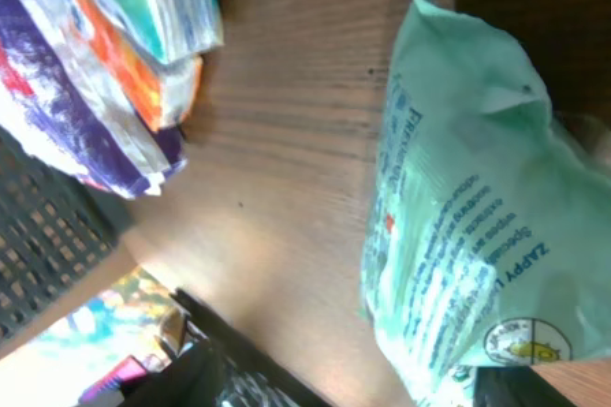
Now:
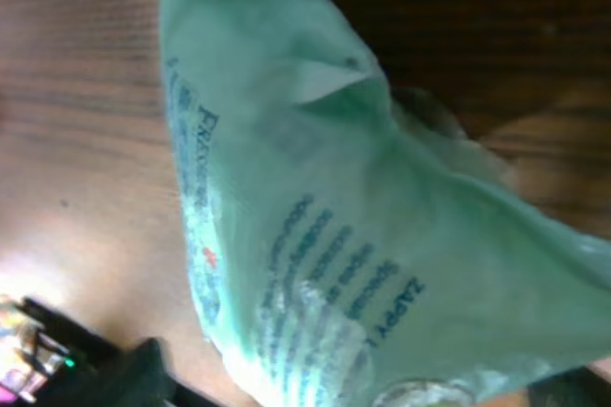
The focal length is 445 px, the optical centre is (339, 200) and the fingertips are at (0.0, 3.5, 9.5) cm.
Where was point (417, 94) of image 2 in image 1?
[586, 120]
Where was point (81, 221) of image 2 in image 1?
[252, 221]
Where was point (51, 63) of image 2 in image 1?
[265, 90]
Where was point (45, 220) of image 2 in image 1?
[220, 219]
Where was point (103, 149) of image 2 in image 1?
[290, 159]
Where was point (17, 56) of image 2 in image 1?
[238, 85]
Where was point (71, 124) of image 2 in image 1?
[269, 138]
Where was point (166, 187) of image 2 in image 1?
[338, 193]
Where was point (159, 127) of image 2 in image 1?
[346, 141]
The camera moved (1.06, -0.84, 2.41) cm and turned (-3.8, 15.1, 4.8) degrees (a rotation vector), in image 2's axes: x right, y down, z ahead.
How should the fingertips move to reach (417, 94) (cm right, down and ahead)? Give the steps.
Match in image 1: (586, 120)
Lens distortion: small
With the camera's turn undone = (586, 120) rotated by (3.8, -15.1, -4.8) degrees = (444, 84)
Shift in x = 444 - 417 = 27 px
Pixels from centre = 444 - 339 = 105 px
Depth = (focal length * move right - pixels from centre * move ahead) / shift = (445 * 1.06 - 105 * 2.41) / 27 = (471.7 - 253.05) / 27 = 218.65 / 27 = 8.1 cm
Right of the camera = (x - centre x) * depth / focal length = (417 - 339) * 8.1 / 445 = 1.4 cm
Down from the camera = (y - centre y) * depth / focal length = (94 - 200) * 8.1 / 445 = -1.9 cm
Offset = (right, down, depth) - fingertips = (1.4, -1.9, 8.1) - (0.0, 3.5, 9.5) = (1.4, -5.4, -1.4) cm
Would closing now pinch that exact spot? no
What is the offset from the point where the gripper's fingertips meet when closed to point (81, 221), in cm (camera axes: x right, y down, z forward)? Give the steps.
Match in image 1: (252, 221)
Lens distortion: small
With the camera's turn undone = (252, 221) rotated by (3.8, -15.1, -4.8) degrees = (122, 205)
Shift in x = 122 - 81 = 41 px
Pixels from centre = 122 - 339 = -217 px
Depth = (focal length * move right - pixels from centre * move ahead) / shift = (445 * 1.06 - (-217) * 2.41) / 41 = (471.7 - (-522.97)) / 41 = 994.67 / 41 = 24.3 cm
Right of the camera = (x - centre x) * depth / focal length = (81 - 339) * 24.3 / 445 = -14.1 cm
Down from the camera = (y - centre y) * depth / focal length = (221 - 200) * 24.3 / 445 = 1.1 cm
Offset = (right, down, depth) - fingertips = (-14.1, 1.1, 24.3) - (0.0, 3.5, 9.5) = (-14.1, -2.4, 14.8) cm
Would closing now pinch that exact spot? no
